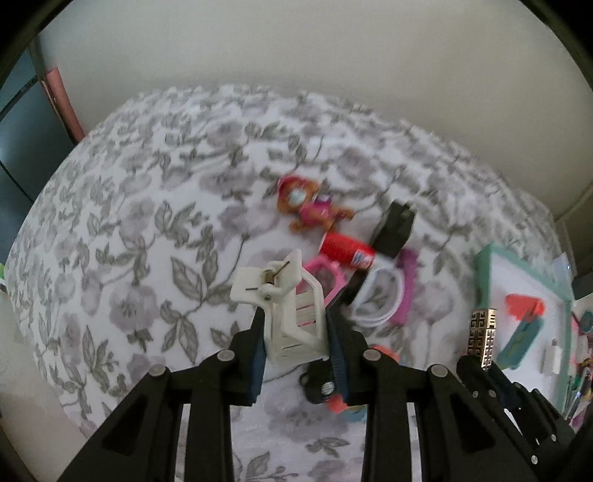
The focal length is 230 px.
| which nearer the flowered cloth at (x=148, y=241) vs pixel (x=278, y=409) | pixel (x=278, y=409) |
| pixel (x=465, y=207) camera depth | 258 millimeters |
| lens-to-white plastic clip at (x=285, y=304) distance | 96 millimeters |
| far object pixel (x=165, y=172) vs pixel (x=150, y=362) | pixel (x=165, y=172) |
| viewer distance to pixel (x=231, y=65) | 386 millimeters |
